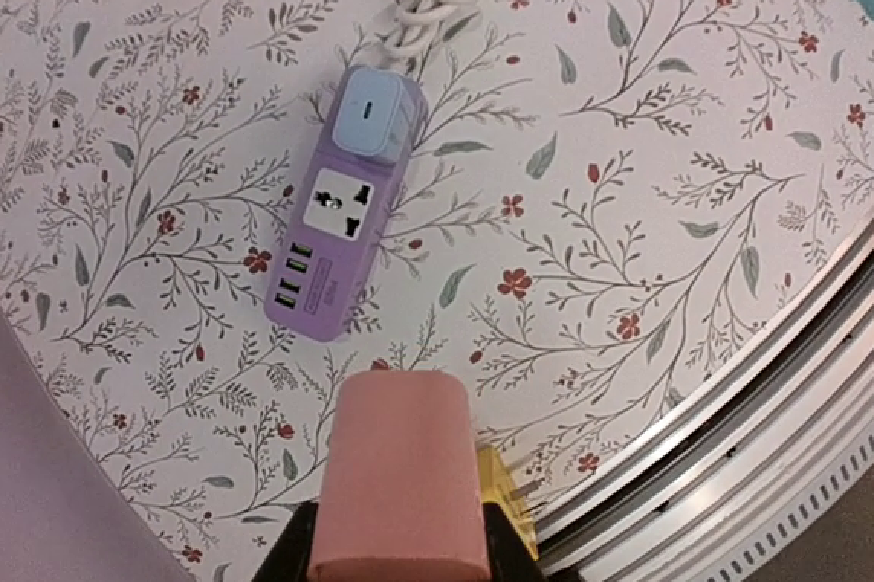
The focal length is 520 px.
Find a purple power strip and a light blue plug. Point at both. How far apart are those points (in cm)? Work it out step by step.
Purple power strip: at (349, 191), depth ≈ 28.8 cm
Light blue plug: at (376, 113), depth ≈ 24.1 cm
Offset across the image ≈ 3.6 cm
Depth offset = 28.8 − 24.1 = 4.7 cm
Total distance = √(offset across the image² + depth offset²) = √(3.6² + 4.7²) = 5.9 cm
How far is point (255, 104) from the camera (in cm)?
32.6
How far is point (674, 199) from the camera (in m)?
0.29
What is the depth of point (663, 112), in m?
0.29
